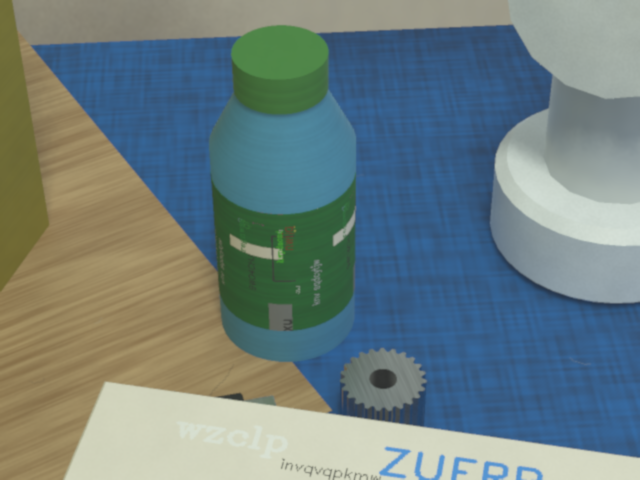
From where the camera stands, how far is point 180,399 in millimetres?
427

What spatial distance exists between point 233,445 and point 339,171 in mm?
103

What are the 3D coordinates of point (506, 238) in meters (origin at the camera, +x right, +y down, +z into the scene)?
(0.068, -0.001, 0.547)

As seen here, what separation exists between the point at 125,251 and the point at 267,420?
160mm

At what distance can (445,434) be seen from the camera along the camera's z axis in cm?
41.6

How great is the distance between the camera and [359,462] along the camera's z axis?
40.9 centimetres

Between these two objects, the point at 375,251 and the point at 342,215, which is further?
the point at 375,251

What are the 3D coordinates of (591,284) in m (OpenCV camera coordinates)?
(0.096, 0.016, 0.529)

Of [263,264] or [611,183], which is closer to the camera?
[263,264]

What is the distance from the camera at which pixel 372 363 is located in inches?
19.16

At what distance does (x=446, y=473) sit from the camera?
406 mm

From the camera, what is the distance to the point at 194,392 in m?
0.51

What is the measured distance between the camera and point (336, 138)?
0.47m

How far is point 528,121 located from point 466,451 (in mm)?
187

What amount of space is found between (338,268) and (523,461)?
11.6 centimetres

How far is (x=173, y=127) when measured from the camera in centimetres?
62.1

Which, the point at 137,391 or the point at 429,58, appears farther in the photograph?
the point at 429,58
